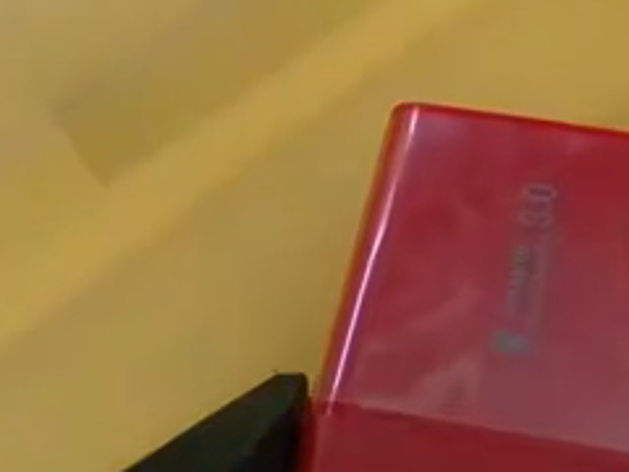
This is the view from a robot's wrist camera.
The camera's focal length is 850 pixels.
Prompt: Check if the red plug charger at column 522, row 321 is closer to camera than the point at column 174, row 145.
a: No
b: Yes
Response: b

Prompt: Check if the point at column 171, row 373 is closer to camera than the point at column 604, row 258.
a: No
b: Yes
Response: a

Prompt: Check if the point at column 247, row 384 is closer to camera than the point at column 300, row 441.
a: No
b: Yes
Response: a

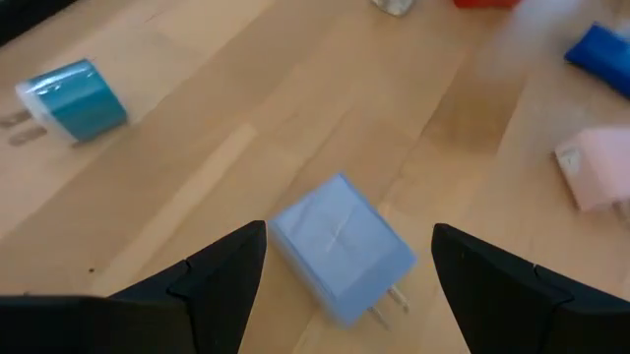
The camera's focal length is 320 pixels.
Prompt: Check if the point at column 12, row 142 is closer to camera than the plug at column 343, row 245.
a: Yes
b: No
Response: b

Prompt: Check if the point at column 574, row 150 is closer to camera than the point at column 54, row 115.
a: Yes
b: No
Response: b

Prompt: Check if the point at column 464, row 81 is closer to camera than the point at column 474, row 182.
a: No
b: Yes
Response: a

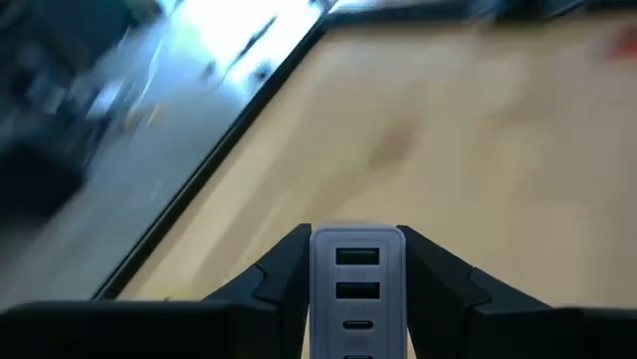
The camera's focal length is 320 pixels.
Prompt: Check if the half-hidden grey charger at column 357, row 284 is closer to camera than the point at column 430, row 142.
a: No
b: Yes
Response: b

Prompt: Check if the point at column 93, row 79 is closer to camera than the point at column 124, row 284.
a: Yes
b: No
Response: b

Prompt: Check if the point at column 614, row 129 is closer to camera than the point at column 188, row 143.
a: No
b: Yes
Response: b

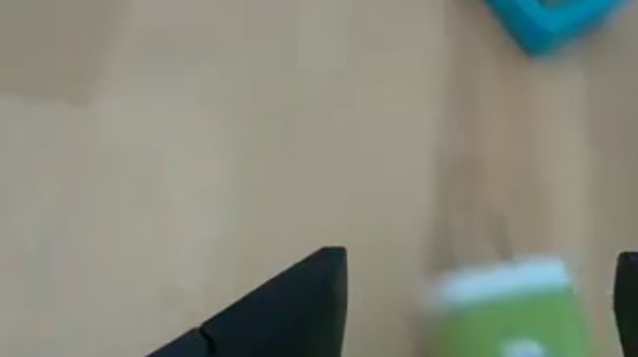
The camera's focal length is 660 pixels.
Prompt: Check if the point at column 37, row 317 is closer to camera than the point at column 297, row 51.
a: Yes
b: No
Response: a

